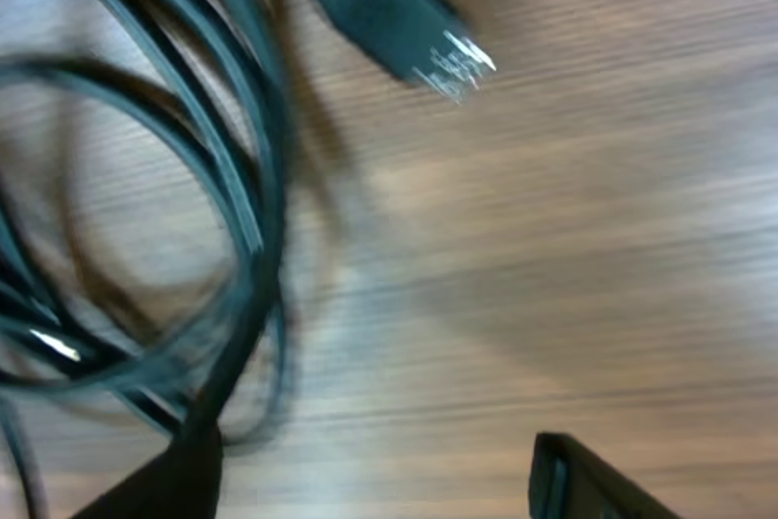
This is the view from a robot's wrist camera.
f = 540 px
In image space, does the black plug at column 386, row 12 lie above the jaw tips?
yes
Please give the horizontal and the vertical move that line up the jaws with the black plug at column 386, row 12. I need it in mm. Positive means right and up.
0, 72
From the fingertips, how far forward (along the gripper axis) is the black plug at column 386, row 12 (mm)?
36
